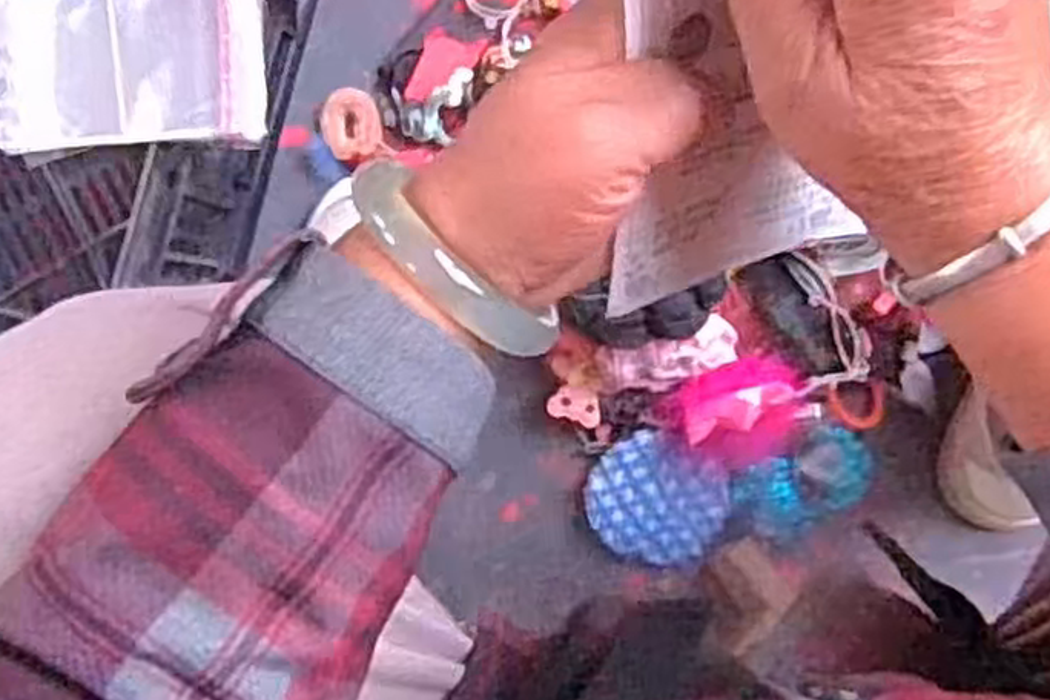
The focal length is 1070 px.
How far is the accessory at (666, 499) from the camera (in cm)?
76.2
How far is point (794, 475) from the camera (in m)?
0.728
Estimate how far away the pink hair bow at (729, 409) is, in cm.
71.1
